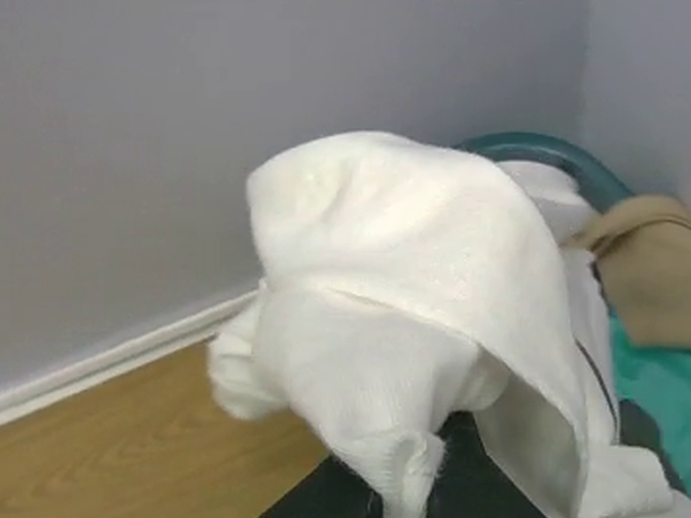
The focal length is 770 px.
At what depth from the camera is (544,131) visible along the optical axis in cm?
57.7

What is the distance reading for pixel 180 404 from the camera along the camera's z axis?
0.57 m

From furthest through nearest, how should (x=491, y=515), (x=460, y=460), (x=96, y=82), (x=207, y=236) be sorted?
1. (x=207, y=236)
2. (x=96, y=82)
3. (x=460, y=460)
4. (x=491, y=515)

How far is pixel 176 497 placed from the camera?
0.53 meters

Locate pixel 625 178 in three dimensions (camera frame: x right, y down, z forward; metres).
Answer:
(0.205, -0.060, 0.543)

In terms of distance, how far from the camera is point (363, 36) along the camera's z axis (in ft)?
1.52

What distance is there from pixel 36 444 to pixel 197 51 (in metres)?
0.31

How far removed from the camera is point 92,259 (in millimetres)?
534

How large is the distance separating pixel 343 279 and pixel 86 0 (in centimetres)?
31.9

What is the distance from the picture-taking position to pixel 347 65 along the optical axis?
18.75 inches

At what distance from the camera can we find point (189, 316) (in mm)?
603

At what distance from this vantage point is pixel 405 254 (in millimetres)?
141

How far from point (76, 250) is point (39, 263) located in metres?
0.02

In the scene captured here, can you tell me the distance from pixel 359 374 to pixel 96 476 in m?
0.48

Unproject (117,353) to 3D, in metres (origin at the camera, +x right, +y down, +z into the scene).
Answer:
(-0.169, 0.072, 0.598)

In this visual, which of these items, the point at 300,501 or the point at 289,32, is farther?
the point at 289,32

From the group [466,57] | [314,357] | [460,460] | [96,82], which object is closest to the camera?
[460,460]

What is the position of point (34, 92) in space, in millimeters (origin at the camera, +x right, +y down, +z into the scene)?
(-161, -86, 428)

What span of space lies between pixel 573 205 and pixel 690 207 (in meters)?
0.07

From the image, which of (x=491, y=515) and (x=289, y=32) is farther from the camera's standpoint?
(x=289, y=32)

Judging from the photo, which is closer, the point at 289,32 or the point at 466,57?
the point at 289,32

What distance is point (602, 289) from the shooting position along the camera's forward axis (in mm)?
477

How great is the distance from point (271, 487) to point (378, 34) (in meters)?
0.30
